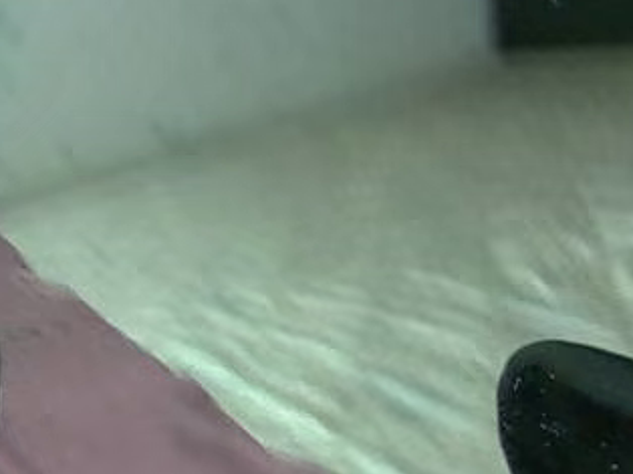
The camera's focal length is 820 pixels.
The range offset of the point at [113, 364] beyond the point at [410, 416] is 9.2 cm.
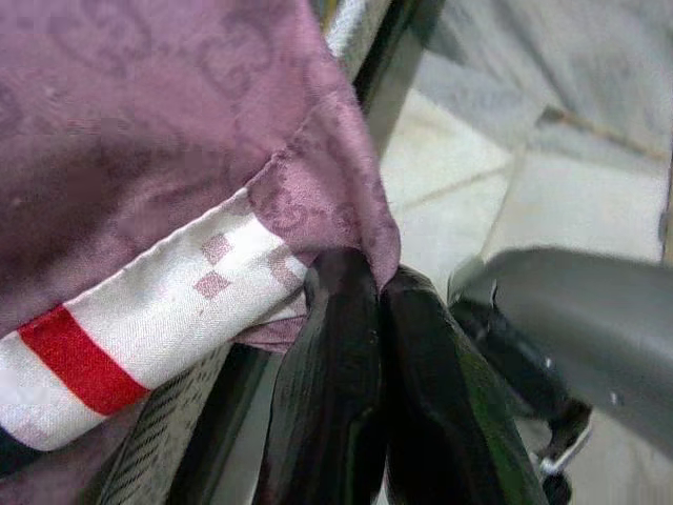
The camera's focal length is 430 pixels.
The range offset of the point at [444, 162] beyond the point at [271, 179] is 52.9 cm.
